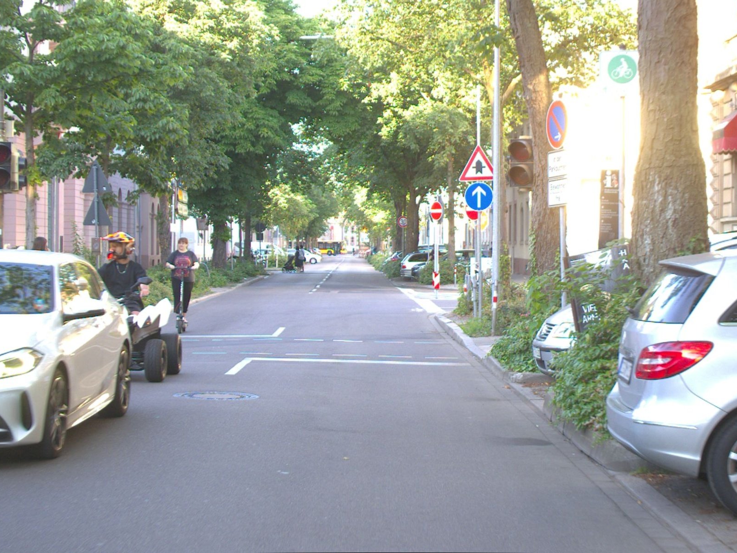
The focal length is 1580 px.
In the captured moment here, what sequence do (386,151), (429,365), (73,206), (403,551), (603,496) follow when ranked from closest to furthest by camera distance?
(403,551) → (603,496) → (429,365) → (73,206) → (386,151)

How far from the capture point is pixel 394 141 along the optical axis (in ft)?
227

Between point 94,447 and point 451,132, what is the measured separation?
52.7 m

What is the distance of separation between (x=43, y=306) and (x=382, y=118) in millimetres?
55902

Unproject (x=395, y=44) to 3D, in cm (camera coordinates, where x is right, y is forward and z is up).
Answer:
(62, 3598, 524)

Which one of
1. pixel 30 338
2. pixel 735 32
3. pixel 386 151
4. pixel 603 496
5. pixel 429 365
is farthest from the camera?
pixel 386 151

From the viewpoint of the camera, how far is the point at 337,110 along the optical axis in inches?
2813

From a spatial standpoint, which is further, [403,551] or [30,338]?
[30,338]

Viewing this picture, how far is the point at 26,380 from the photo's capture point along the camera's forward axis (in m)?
10.6

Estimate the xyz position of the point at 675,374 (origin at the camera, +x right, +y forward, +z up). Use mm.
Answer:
(1718, 8807, -544)

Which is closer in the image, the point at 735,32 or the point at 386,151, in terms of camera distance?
the point at 735,32

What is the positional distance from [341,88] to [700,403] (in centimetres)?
5705

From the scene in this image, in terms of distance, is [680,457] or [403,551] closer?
[403,551]

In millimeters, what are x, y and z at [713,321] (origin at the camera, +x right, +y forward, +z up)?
(1943, 8867, -253)

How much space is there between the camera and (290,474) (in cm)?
1052

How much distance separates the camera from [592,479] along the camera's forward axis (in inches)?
424

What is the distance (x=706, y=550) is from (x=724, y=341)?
1.18m

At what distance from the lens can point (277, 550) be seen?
8.04 m

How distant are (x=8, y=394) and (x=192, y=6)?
4081 centimetres

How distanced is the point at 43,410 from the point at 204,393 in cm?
543

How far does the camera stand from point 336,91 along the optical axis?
69.5 metres

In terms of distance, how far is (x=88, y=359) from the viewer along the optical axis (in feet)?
38.0

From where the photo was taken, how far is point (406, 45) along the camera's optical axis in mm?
36826
